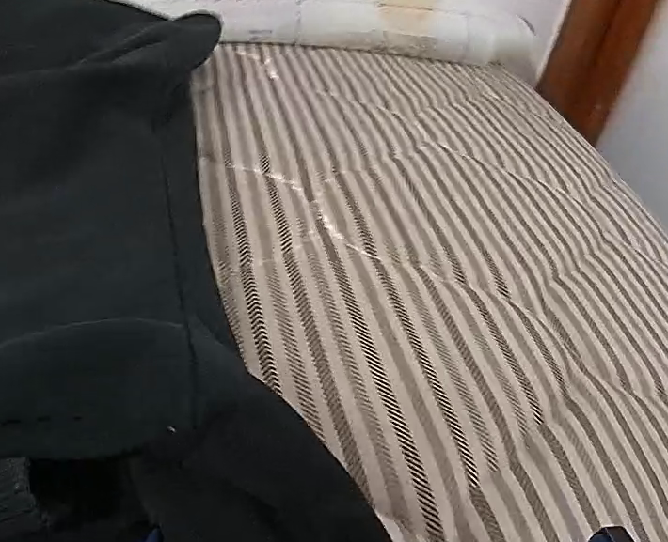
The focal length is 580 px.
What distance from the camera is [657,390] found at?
0.192 m

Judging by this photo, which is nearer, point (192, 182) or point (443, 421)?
point (443, 421)

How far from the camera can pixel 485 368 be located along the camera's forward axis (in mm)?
184

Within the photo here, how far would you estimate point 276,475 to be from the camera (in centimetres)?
11.8

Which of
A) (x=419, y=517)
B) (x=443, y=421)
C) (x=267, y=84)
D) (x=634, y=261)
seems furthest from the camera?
(x=267, y=84)

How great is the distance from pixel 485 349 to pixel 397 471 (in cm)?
6.0

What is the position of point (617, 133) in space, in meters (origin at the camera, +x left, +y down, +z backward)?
(-0.241, -0.128, -0.462)

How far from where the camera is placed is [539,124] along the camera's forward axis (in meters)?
0.352

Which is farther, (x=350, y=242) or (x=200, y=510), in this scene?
(x=350, y=242)

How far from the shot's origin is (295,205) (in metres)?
0.234

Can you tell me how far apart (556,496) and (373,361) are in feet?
0.225

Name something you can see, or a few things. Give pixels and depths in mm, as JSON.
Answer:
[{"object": "mattress", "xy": [557, 346], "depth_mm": 200}]

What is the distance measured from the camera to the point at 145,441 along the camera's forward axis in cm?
11.5

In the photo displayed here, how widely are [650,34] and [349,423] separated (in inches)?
17.27

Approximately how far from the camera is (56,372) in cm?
11.2

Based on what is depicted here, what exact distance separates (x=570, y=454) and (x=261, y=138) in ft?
0.623

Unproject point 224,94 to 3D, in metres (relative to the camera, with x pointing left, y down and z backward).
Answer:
(0.058, -0.094, -0.298)

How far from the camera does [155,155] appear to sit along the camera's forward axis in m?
0.207
